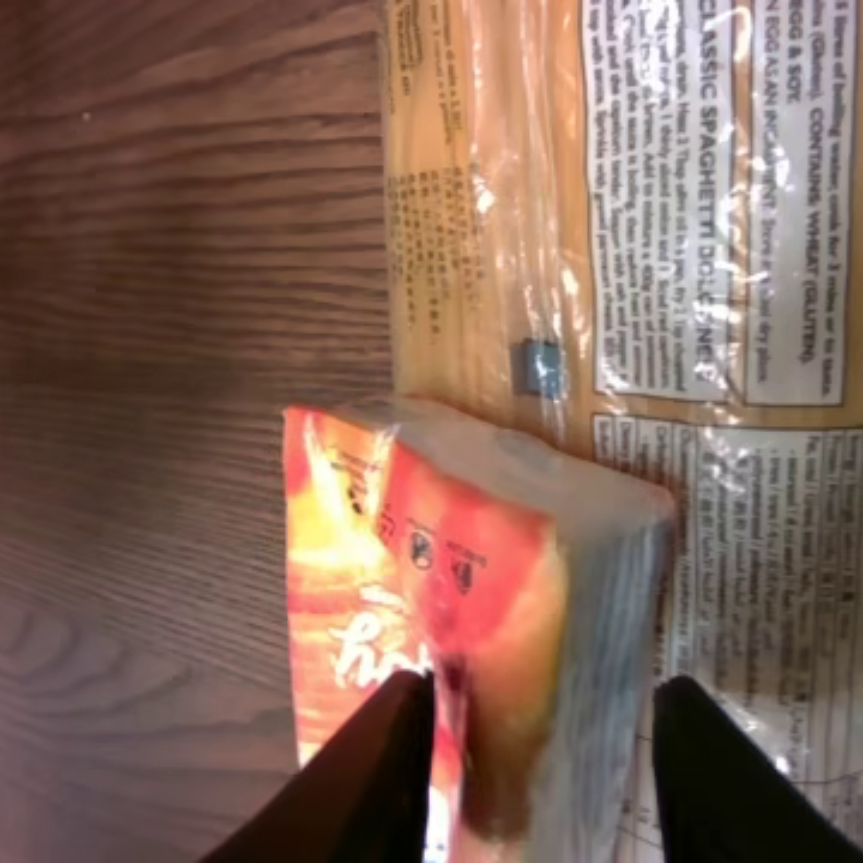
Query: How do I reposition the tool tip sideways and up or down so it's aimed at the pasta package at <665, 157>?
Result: Right by 1.4 cm, up by 6.2 cm
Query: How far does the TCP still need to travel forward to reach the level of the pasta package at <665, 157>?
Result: Approx. 2.8 cm
